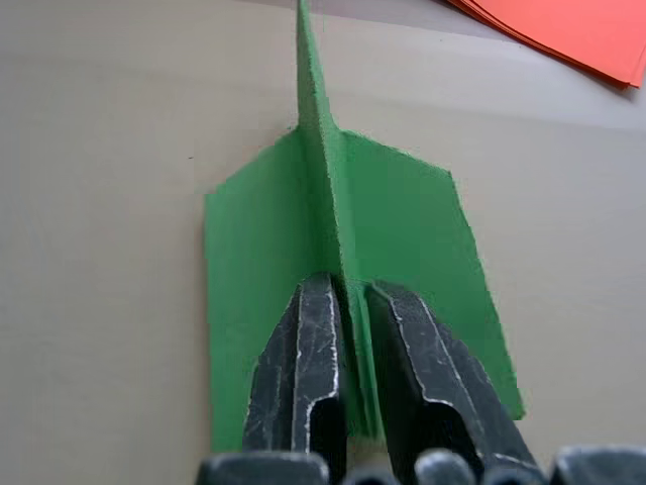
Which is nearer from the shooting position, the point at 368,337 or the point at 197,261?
the point at 368,337

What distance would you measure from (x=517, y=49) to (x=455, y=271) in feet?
0.556

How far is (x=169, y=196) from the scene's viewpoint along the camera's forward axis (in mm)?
138

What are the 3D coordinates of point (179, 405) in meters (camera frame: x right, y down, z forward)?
(-0.039, 0.044, 0.105)

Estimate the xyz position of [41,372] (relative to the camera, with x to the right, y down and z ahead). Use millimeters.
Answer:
(-75, 35, 103)

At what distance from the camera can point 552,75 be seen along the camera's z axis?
0.738 ft

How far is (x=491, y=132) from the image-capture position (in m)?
0.185

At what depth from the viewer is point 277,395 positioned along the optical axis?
6.0cm

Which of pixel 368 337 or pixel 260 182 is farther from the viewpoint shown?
pixel 260 182

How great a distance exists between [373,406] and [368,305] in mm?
20

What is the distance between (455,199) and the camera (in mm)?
152

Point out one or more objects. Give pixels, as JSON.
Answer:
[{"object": "narrow pointed paper airplane", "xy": [333, 232]}]

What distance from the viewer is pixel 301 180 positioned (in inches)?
5.27

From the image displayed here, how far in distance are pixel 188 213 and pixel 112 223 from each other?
24 millimetres

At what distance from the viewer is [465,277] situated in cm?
13.5

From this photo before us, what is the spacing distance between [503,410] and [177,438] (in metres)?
0.081

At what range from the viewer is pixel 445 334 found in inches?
2.79

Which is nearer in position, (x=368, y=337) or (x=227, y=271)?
(x=368, y=337)
